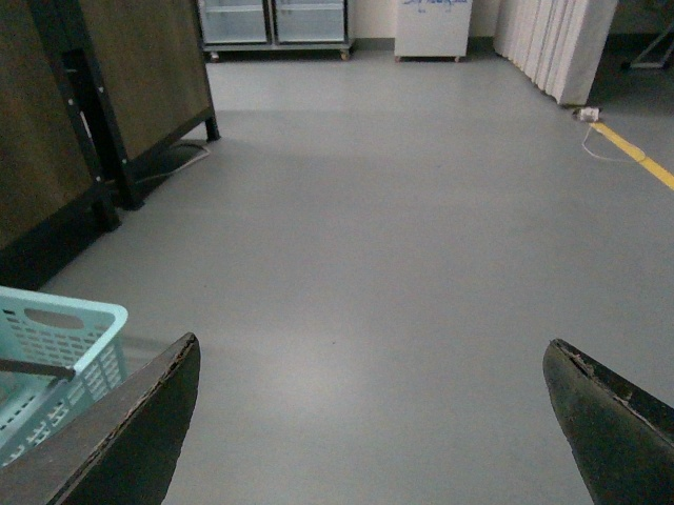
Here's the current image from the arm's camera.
Guess how far point x=70, y=43 is from the lens. No need to be exact.

Roughly 102 cm.

Does point x=76, y=94 or point x=303, y=460 sit farther from the camera?

Point x=76, y=94.

What is the distance between the camera and point x=72, y=358? No need to be exact.

Roughly 68 cm.

Is point x=67, y=84 less than 200 cm from the camera?

Yes.

Quick one: depth of point x=302, y=402? No need to be exact.

Roughly 71 cm.

Please determine how far apart point x=303, y=460 and point x=70, y=43 are. No need to be exact.

Roughly 110 cm.

Using depth, how far is point x=302, y=402 from point x=261, y=440? No need to be exact.

Roughly 9 cm.

